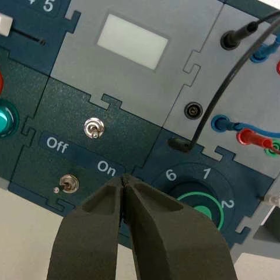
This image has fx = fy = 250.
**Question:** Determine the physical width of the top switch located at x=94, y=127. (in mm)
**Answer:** 17

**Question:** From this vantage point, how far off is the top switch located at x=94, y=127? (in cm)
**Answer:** 20.4

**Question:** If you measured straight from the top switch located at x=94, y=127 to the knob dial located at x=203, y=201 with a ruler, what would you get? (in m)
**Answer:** 0.102

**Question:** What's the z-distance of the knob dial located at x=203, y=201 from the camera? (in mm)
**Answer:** 187

